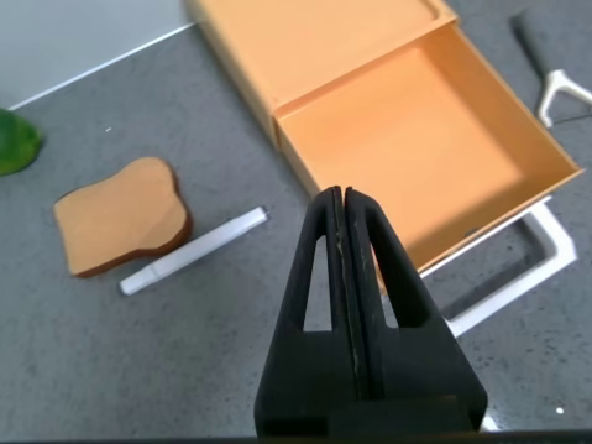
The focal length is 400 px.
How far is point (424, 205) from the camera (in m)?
0.382
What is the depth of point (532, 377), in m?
0.330
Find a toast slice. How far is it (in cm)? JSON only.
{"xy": [122, 217], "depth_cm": 36.3}
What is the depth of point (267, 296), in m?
0.359
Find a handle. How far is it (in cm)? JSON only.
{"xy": [543, 223], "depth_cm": 33.7}
